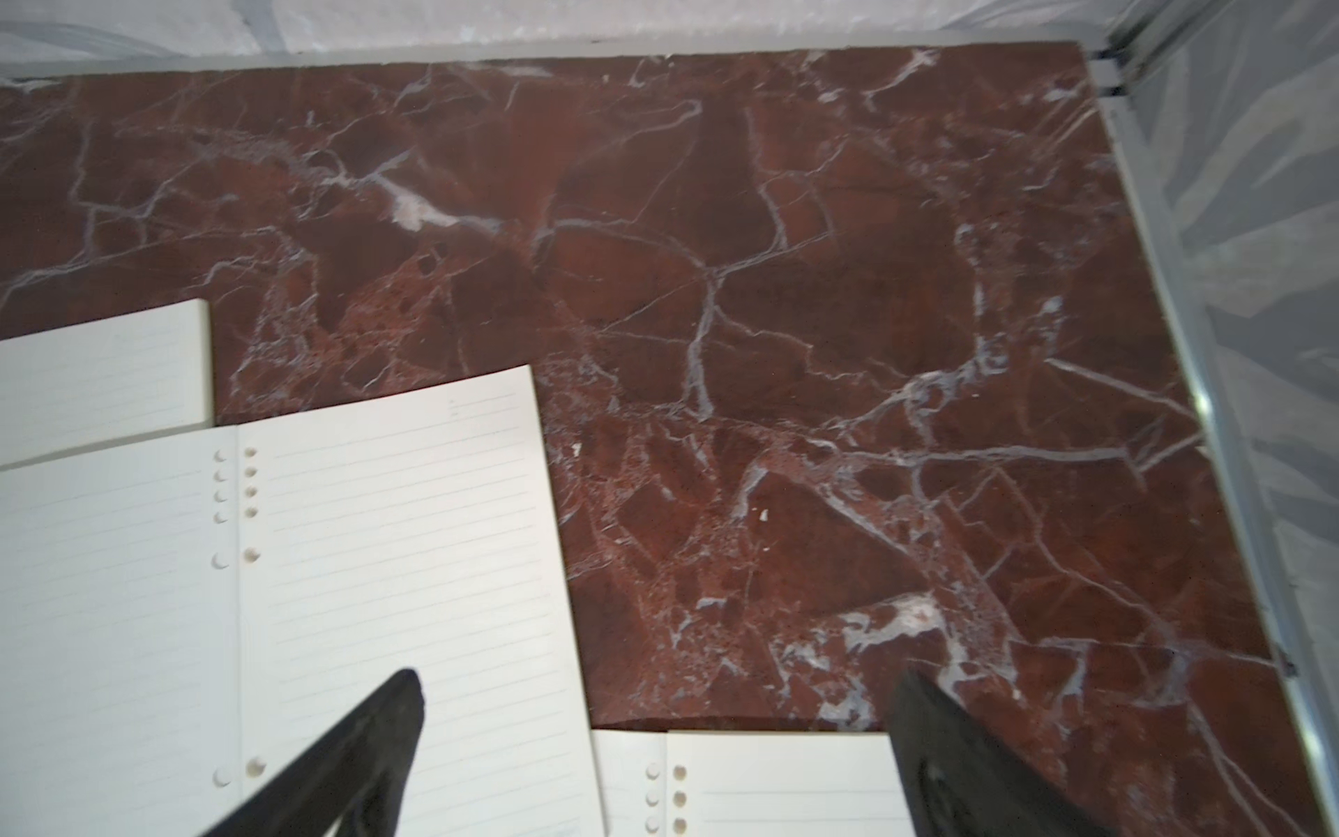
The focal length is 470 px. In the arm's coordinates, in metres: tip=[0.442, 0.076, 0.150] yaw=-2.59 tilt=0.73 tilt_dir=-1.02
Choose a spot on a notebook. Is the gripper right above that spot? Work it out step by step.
Notebook: at (100, 381)
Where the gripper would land: (658, 611)
Gap right in the picture ≈ -0.296 m
Gap up in the picture ≈ 0.106 m
Picture right, in the arm's axes = (cos(yaw), sin(yaw)) = (cos(-2.59), sin(-2.59)) = (-0.852, -0.524)
Picture up, in the arm's axes = (-sin(yaw), cos(yaw)) = (0.524, -0.852)
Move = gap right · picture right + gap up · picture up = -0.296 · (-0.852, -0.524) + 0.106 · (0.524, -0.852) = (0.308, 0.065) m
New position = tip + move = (0.442, 0.076) + (0.308, 0.065) = (0.750, 0.141) m
Distance to move = √(0.308² + 0.065²) = 0.315 m
Lined up (within 0.02 m)? 0.315 ≥ 0.02, so no
